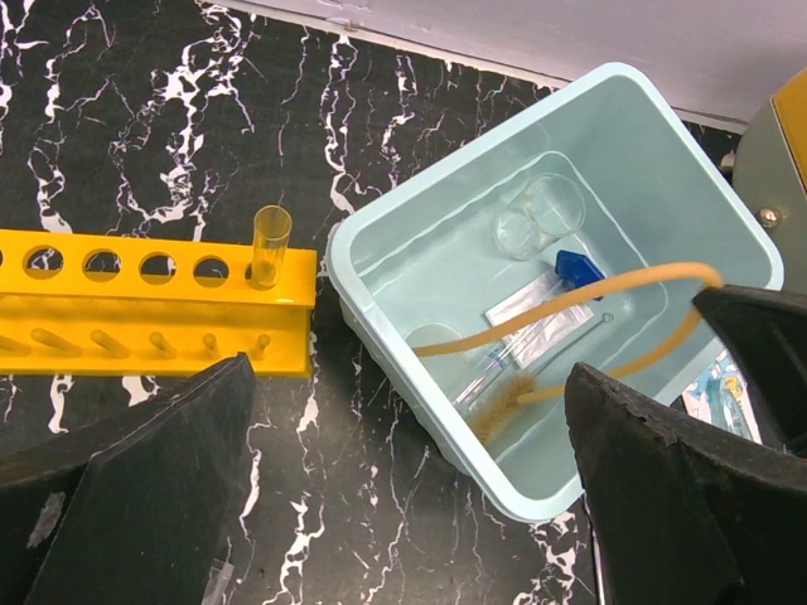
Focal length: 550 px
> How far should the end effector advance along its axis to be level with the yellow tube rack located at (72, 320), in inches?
6.1 in.
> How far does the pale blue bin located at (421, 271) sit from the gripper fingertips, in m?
0.331 m.
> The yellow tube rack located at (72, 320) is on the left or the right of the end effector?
Left.
